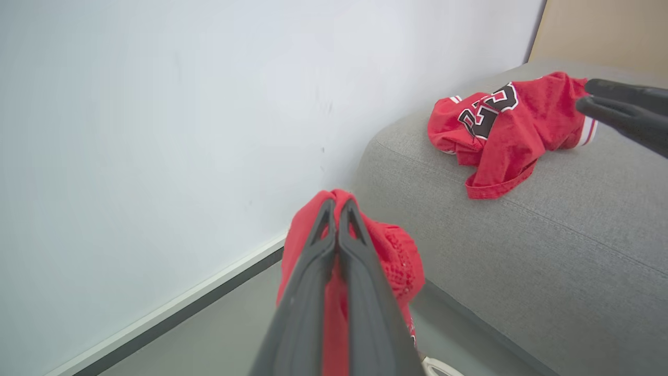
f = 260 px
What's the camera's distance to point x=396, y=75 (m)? 0.657
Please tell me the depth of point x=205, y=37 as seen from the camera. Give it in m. 0.350
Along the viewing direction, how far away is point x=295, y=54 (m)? 0.450
